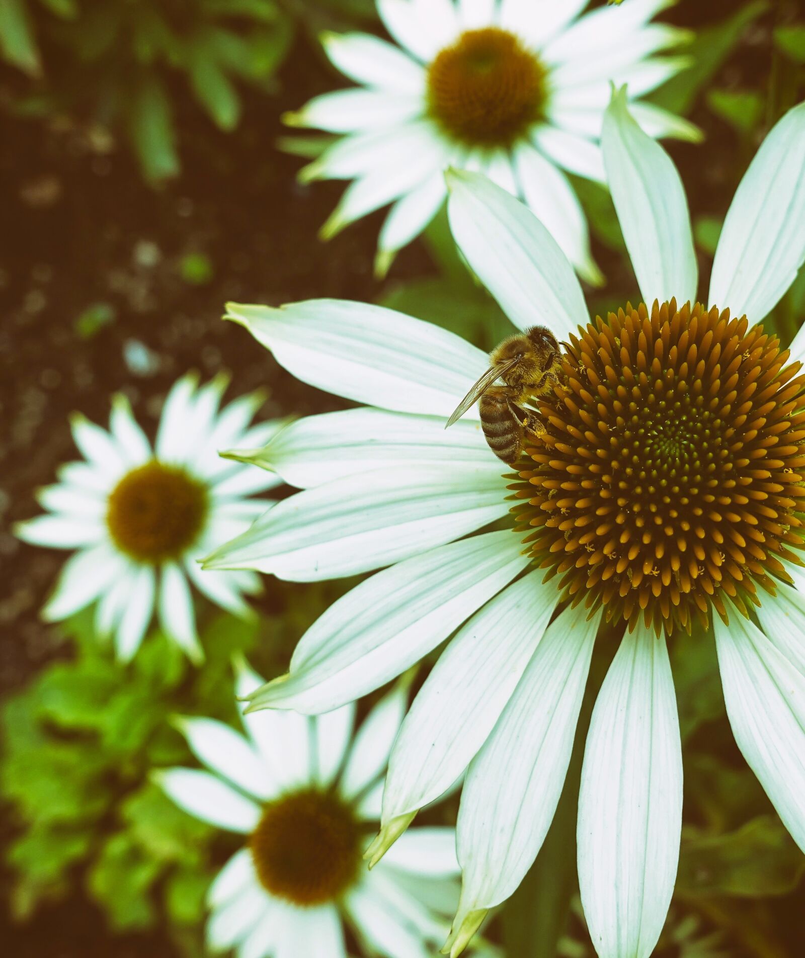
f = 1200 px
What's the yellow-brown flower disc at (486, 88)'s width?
2.1 centimeters

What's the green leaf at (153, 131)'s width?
1.2 centimeters

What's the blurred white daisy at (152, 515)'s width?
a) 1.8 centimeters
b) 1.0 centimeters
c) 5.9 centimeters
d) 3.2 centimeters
c

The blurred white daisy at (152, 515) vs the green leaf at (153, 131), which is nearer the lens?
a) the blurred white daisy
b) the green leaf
a

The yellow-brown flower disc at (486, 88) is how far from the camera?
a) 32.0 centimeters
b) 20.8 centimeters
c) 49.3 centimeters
b

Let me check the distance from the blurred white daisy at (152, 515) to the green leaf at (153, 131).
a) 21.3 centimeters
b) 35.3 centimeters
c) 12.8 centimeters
c

